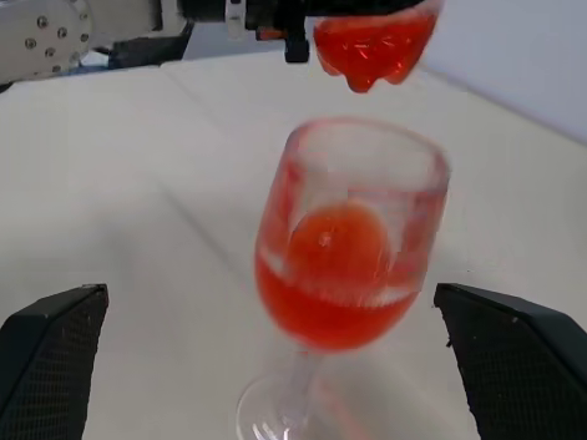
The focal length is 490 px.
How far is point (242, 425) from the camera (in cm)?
29.0
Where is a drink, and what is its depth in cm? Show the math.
Location: (329, 294)
Edges: (270, 312), (391, 252)
Size in pixels = √((391 - 270)² + (312 - 252)²) = 135 px
Physical size ≈ 5.2 cm
Depth = focal length × physical size / size in pixels = 490 × 5.2 / 135 = 18.9 cm
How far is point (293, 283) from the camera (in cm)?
18.3
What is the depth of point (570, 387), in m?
0.065
